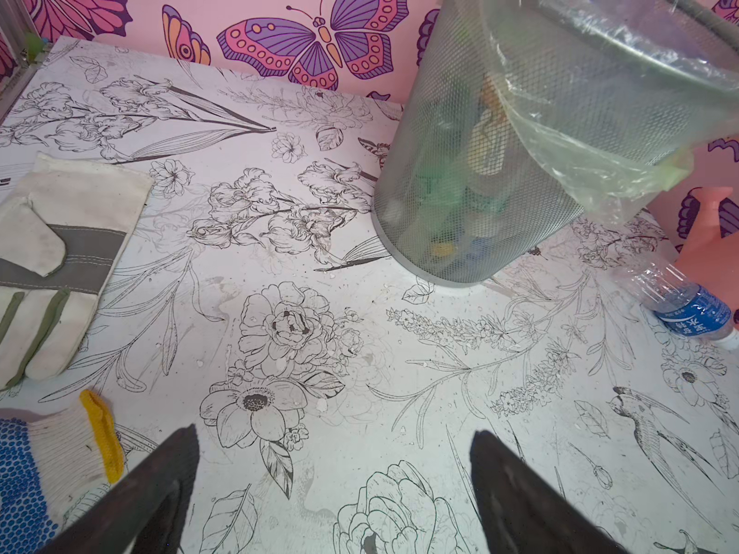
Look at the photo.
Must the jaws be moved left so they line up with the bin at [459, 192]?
No
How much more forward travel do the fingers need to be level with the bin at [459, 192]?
245 mm
